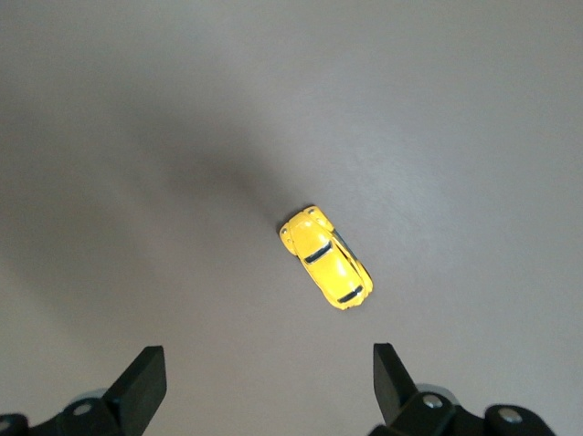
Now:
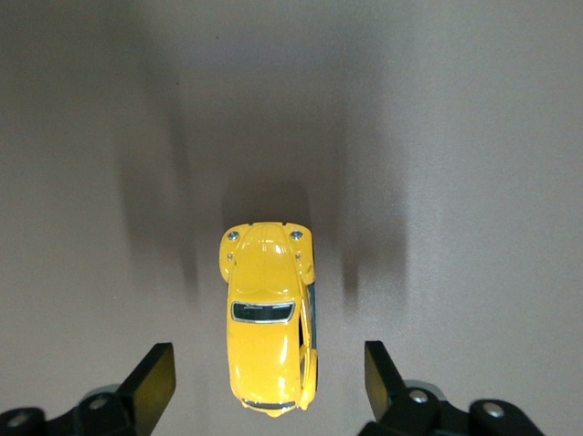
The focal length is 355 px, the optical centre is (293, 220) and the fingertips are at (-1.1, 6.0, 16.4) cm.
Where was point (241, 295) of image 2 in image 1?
[305, 253]
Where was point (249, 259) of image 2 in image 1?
[297, 236]
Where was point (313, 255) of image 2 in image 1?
[325, 215]
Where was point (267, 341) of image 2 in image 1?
[329, 263]
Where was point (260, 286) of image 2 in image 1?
[310, 243]
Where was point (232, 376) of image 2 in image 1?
[323, 290]
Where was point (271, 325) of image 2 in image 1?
[326, 255]
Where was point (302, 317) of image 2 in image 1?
[338, 245]
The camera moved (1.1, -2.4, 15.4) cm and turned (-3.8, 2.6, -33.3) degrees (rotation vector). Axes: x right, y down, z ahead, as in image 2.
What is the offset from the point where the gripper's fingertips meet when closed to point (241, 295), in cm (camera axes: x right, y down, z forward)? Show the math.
Same point in image 1: (305, 253)
Lens distortion: small
Without the rotation = (305, 253) rotated by (3.8, -2.6, 33.3) degrees = (276, 227)
Parallax in y = 227 - 295 = -68 px
Pixels from centre = 227 - 220 = 7 px
Depth = (focal length * move down - pixels from centre * move ahead) / parallax = (355 * (-2.4) - 7 * 15.4) / (-68) = (-852 - 107.8) / (-68) = -959.8 / (-68) = 14.1 cm
Right of the camera = (x - centre x) * depth / focal length = (241 - 293) * 14.1 / 355 = -2.1 cm
Down from the camera = (y - centre y) * depth / focal length = (295 - 220) * 14.1 / 355 = 3.0 cm
From the fingertips = (right, down, depth) - fingertips = (-2.1, 3.0, 14.1) - (-1.1, 6.0, 16.4) = (-1.0, -3.0, -2.3) cm
Would the fingertips close on that exact spot? no
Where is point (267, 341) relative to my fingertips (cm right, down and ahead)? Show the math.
Same point in image 1: (329, 263)
Lens distortion: small
Without the rotation = (329, 263) rotated by (3.8, -2.6, 33.3) degrees = (291, 249)
Parallax in y = 249 - 341 = -92 px
Pixels from centre = 249 - 220 = 29 px
Depth = (focal length * move down - pixels from centre * move ahead) / parallax = (355 * (-2.4) - 29 * 15.4) / (-92) = (-852 - 446.6) / (-92) = -1298.6 / (-92) = 14.1 cm
Right of the camera = (x - centre x) * depth / focal length = (267 - 293) * 14.1 / 355 = -1.0 cm
Down from the camera = (y - centre y) * depth / focal length = (341 - 220) * 14.1 / 355 = 4.8 cm
From the fingertips = (right, down, depth) - fingertips = (-1.0, 4.8, 14.1) - (-1.1, 6.0, 16.4) = (0.1, -1.2, -2.3) cm
Would the fingertips close on that exact spot? maybe
